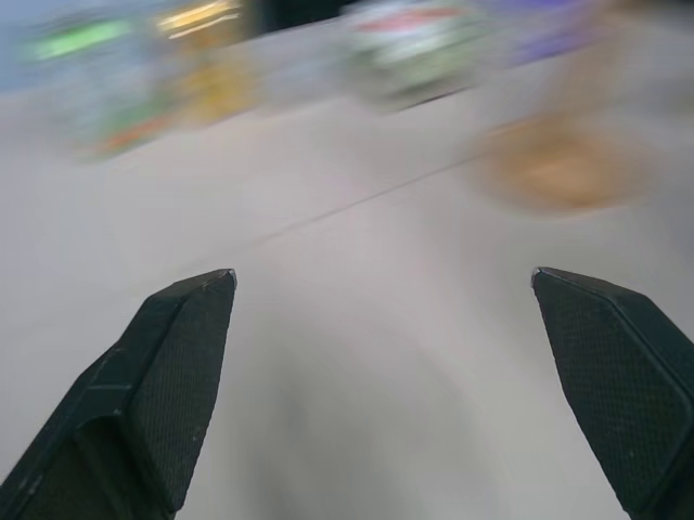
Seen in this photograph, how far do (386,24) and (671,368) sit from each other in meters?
0.48

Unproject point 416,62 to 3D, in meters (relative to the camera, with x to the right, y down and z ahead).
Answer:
(0.072, -0.207, 0.441)

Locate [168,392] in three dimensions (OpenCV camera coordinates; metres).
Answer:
(-0.028, 0.020, 0.066)

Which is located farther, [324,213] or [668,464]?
[324,213]

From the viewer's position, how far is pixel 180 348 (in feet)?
0.23

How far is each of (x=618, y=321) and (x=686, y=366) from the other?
0.039 feet

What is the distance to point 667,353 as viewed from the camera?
0.06 metres

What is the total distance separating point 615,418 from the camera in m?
0.07

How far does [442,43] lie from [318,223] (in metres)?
0.26

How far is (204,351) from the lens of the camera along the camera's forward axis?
8.1cm

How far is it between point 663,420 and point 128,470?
77mm

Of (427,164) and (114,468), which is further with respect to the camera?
(427,164)

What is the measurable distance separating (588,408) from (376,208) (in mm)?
276

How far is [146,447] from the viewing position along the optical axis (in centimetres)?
6.0

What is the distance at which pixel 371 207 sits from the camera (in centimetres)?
34.6

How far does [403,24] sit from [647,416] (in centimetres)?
46.8

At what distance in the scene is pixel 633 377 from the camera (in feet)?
0.22

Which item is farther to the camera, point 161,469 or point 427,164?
point 427,164

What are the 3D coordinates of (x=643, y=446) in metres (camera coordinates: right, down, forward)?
(0.045, 0.028, 0.063)

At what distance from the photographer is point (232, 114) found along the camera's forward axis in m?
0.48

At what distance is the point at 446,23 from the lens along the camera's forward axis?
453 mm
